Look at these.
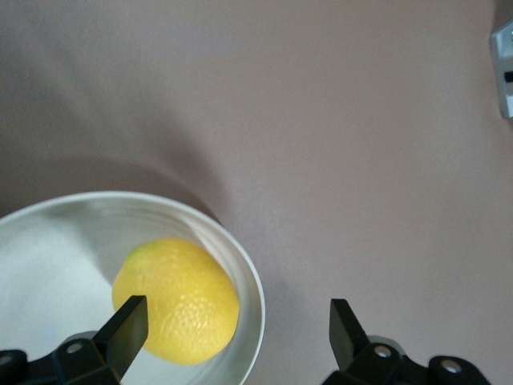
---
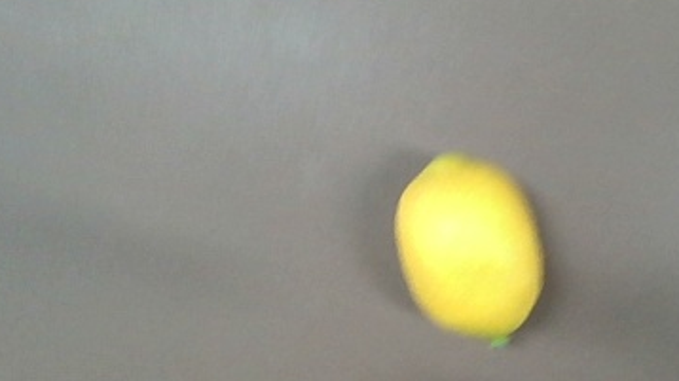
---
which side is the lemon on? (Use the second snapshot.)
right
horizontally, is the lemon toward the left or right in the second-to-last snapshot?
left
